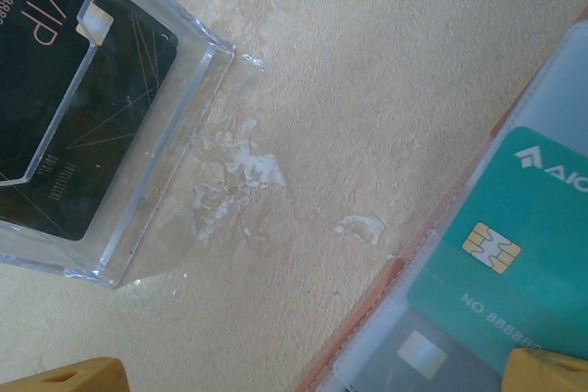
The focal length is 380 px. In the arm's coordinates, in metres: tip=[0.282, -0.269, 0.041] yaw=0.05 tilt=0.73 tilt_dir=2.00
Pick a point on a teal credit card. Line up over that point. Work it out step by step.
Teal credit card: at (524, 271)
Where the gripper would land: (334, 359)
Offset right in the image ≈ 0.050 m
Offset up in the image ≈ 0.024 m
Image right, in the arm's axes = (cos(yaw), sin(yaw)) = (cos(0.05), sin(0.05)) = (0.999, 0.050)
Image up, in the arm's axes = (-sin(yaw), cos(yaw)) = (-0.050, 0.999)
Move = offset right × image right + offset up × image up = 0.050 × (0.999, 0.050) + 0.024 × (-0.050, 0.999) = (0.049, 0.026) m
New position = tip + move = (0.282, -0.269) + (0.049, 0.026) = (0.331, -0.243) m
Distance to move = √(0.049² + 0.026²) = 0.055 m
Lined up already (within 0.02 m)? 0.055 ≥ 0.02, so no
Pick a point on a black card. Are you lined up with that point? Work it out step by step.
Black card: at (57, 203)
Where the gripper would land: (334, 359)
Offset right in the image ≈ -0.100 m
Offset up in the image ≈ 0.052 m
Image right, in the arm's axes = (cos(yaw), sin(yaw)) = (cos(0.05), sin(0.05)) = (0.999, 0.050)
Image up, in the arm's axes = (-sin(yaw), cos(yaw)) = (-0.050, 0.999)
Move = offset right × image right + offset up × image up = -0.100 × (0.999, 0.050) + 0.052 × (-0.050, 0.999) = (-0.103, 0.047) m
New position = tip + move = (0.282, -0.269) + (-0.103, 0.047) = (0.179, -0.222) m
Distance to move = √((-0.103)² + 0.047²) = 0.113 m
Lined up (within 0.02 m)? 0.113 ≥ 0.02, so no
